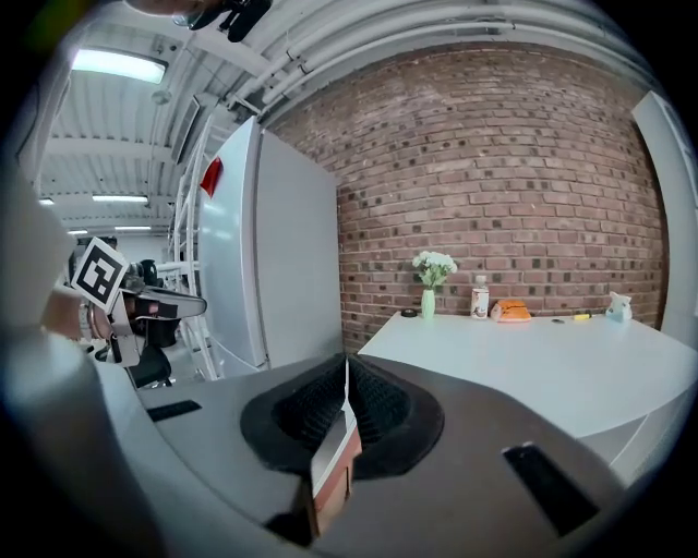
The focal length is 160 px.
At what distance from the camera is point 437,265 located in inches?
23.66

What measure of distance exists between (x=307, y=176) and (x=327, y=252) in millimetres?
372

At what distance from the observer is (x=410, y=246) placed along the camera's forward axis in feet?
2.502

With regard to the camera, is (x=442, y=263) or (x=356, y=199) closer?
(x=442, y=263)

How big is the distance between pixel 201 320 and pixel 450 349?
1144 mm

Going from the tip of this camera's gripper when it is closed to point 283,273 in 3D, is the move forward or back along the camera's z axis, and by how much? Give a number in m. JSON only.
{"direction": "forward", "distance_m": 0.455}

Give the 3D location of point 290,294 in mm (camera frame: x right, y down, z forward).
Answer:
(-214, 72, 591)

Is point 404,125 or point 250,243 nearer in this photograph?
point 250,243

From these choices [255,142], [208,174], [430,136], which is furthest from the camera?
[430,136]

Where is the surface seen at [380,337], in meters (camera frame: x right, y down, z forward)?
(0.106, 0.209, 0.531)

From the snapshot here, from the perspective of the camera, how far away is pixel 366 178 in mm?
837

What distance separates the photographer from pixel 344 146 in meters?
0.885

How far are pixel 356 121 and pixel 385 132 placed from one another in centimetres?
24.8

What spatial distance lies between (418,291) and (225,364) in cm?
98.3

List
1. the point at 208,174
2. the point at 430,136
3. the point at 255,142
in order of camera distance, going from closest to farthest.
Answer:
the point at 255,142 → the point at 208,174 → the point at 430,136

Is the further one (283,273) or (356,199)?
(356,199)

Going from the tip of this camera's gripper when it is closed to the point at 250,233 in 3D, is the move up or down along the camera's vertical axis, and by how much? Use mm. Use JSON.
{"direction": "up", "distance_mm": 176}

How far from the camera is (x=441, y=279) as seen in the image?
61.8 cm

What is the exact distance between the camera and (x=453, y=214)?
0.648m

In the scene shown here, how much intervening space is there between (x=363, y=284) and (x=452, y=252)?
18.79 inches

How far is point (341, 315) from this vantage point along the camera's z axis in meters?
1.004

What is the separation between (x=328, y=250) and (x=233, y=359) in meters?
0.641

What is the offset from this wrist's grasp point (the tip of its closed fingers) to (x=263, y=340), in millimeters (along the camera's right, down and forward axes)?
(-265, 156, 368)

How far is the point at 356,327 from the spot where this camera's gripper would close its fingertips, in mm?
892

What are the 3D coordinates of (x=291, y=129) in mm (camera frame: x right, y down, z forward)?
(-492, -1270, 1113)

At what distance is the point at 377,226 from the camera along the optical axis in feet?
2.740

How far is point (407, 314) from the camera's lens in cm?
70.8
